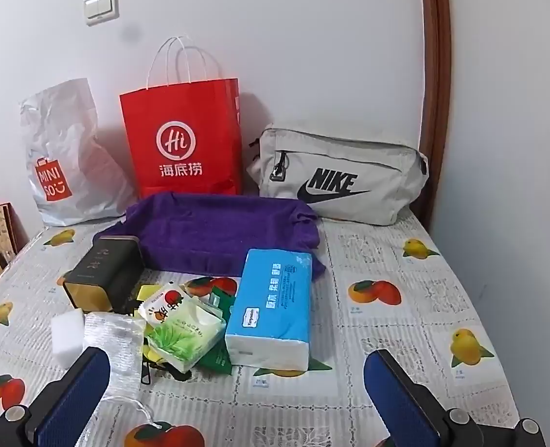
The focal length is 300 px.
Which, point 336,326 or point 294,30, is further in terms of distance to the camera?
point 294,30

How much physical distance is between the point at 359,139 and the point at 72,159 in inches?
22.73

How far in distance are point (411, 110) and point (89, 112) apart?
0.758 meters

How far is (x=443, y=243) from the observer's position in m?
0.703

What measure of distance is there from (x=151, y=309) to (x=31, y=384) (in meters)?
0.203

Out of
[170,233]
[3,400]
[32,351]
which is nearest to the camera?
[3,400]

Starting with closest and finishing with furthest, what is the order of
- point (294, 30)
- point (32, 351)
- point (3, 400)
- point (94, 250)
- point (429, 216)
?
1. point (3, 400)
2. point (32, 351)
3. point (94, 250)
4. point (294, 30)
5. point (429, 216)

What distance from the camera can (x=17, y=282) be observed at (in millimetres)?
409

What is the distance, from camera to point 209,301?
1.215ft

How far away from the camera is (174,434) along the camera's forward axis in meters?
0.228

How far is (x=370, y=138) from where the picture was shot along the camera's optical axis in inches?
22.74

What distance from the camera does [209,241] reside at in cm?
52.9

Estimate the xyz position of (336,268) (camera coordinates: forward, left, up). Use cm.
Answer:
(47.0, -10.0, -7.0)

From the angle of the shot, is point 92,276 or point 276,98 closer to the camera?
point 92,276

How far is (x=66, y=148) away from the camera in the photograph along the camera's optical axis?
1.592 feet

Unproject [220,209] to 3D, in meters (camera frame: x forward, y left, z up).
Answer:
(0.620, 0.114, 0.030)

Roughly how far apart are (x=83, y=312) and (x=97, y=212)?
0.316 m

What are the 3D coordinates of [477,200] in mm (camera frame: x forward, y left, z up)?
(564, -458, 68)

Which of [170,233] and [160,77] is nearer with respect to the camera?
[170,233]

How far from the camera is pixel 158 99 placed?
0.535 meters

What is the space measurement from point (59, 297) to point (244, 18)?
688mm

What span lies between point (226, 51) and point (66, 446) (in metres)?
0.728

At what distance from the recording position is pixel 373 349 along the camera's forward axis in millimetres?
331
